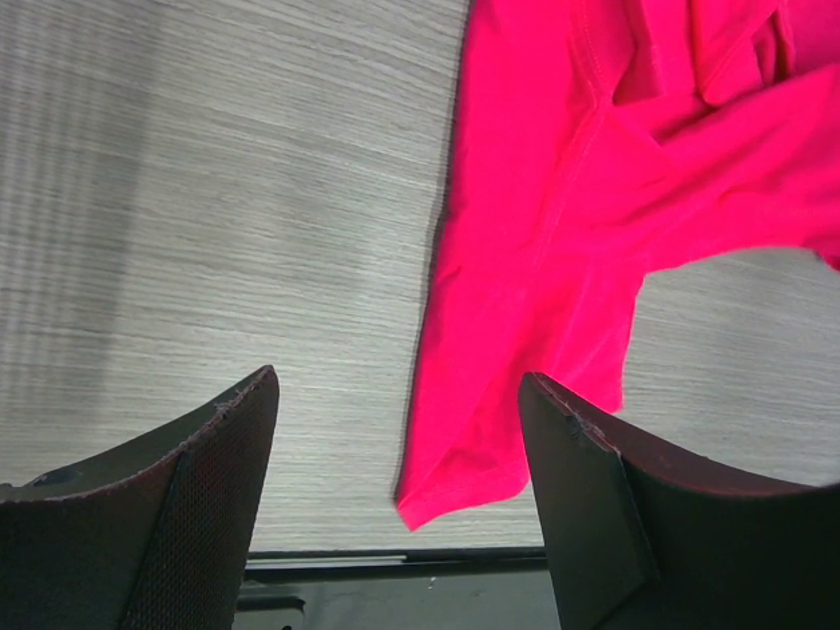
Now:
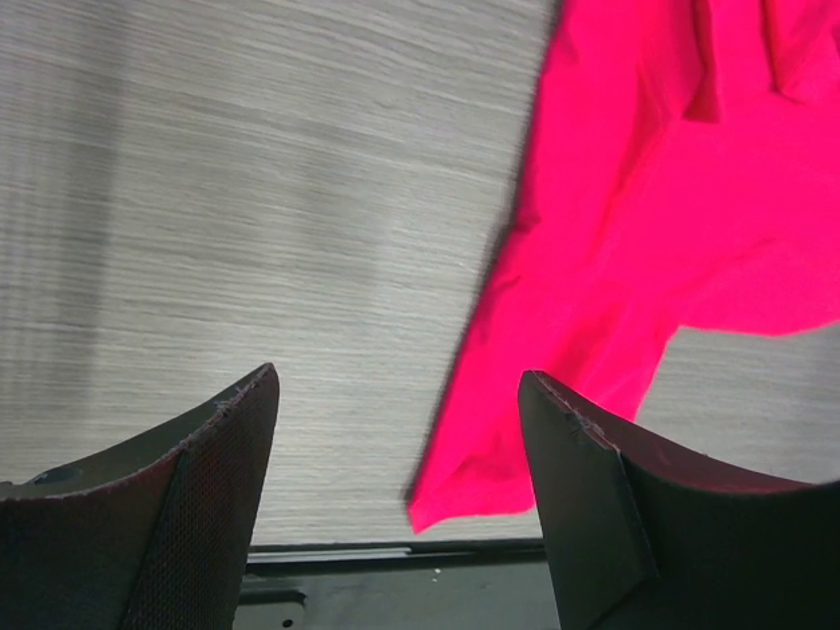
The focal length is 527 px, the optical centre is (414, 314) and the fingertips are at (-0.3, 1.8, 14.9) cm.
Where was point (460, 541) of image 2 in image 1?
[455, 549]
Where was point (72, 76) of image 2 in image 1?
[102, 89]
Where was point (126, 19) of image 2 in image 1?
[156, 35]
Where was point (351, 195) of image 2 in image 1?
[349, 207]
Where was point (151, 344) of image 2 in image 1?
[165, 351]
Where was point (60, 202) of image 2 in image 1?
[84, 210]
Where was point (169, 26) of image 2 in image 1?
[197, 43]
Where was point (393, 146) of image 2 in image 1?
[374, 156]
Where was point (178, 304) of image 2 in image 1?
[193, 312]
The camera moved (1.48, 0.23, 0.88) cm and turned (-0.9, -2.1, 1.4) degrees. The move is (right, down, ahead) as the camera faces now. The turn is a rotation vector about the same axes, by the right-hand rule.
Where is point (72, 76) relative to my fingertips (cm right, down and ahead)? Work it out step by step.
Same point in image 1: (102, 89)
Lens distortion: small
Without the rotation = (102, 89) rotated by (0.9, 2.1, -1.4) degrees = (120, 91)
Parallax in x = 120 - 72 = 48 px
Pixels from centre = 120 - 414 = -294 px
Depth = (focal length * move right - pixels from centre * move ahead) / parallax = (527 * 1.48 - (-294) * 0.88) / 48 = (779.96 - (-258.72)) / 48 = 1038.68 / 48 = 21.6 cm
Right of the camera ~ -14.2 cm
Down from the camera ~ -9.9 cm
Offset = (right, down, depth) - fingertips = (-14.2, -9.9, 21.6) - (-0.3, 1.8, 14.9) = (-13.9, -11.7, 6.7) cm
Is that point where the fingertips would close? no
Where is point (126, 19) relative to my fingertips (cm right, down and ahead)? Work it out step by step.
Same point in image 1: (156, 35)
Lens distortion: small
Without the rotation = (156, 35) rotated by (0.9, 2.1, -1.4) degrees = (171, 35)
Parallax in x = 171 - 126 = 45 px
Pixels from centre = 171 - 414 = -243 px
Depth = (focal length * move right - pixels from centre * move ahead) / parallax = (527 * 1.48 - (-243) * 0.88) / 45 = (779.96 - (-213.84)) / 45 = 993.8 / 45 = 22.1 cm
Right of the camera ~ -12.3 cm
Down from the camera ~ -12.6 cm
Offset = (right, down, depth) - fingertips = (-12.3, -12.6, 22.1) - (-0.3, 1.8, 14.9) = (-12.0, -14.4, 7.2) cm
Is that point where the fingertips would close? no
